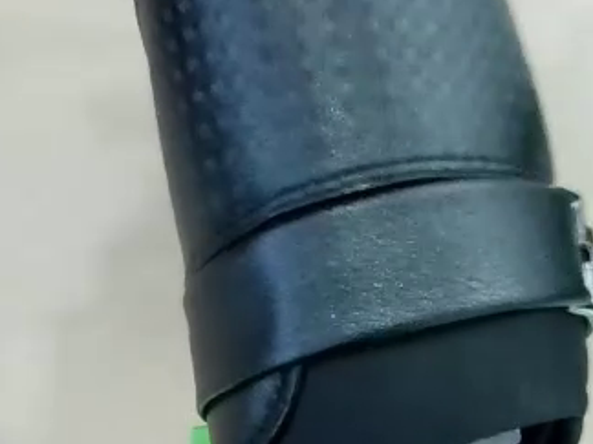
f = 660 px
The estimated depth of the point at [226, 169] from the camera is 4in.
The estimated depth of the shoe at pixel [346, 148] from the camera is 4in.
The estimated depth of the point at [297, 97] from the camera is 4in.
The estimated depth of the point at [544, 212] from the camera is 4in.
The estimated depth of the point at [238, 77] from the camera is 4in.
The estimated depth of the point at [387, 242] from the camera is 4in.
